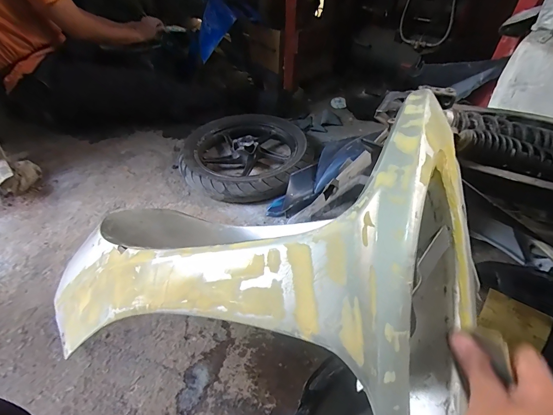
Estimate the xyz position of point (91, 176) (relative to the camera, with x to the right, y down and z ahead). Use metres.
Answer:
(-0.672, -0.112, 1.127)

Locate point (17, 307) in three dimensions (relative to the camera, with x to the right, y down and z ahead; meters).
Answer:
(-0.631, 0.243, 0.757)

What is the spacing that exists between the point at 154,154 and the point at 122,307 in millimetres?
942

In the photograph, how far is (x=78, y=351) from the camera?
0.66 meters

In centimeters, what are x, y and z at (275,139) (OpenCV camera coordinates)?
(-0.5, -27.9, 127.3)

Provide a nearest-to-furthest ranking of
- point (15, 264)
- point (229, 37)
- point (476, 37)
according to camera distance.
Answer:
point (15, 264), point (476, 37), point (229, 37)

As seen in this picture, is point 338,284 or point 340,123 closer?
point 338,284

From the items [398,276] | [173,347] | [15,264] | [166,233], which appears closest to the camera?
[398,276]

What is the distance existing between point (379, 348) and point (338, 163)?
0.68 meters

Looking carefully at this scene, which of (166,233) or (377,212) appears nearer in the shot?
(377,212)

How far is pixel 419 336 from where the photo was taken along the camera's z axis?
332mm

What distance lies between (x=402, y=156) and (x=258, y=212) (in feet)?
2.27

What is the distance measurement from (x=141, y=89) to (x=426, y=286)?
1.29 meters

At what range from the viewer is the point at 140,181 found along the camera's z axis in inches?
42.55

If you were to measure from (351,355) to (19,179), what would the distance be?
1.18 meters

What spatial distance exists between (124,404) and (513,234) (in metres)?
0.95

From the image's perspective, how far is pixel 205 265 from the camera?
14.02 inches

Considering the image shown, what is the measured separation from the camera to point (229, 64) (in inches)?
67.82

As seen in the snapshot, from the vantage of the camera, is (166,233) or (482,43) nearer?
(166,233)

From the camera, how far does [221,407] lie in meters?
0.60

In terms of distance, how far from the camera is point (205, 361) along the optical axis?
2.170 feet

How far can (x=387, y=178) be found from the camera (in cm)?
32.2

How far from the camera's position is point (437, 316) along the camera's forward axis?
32.4 cm
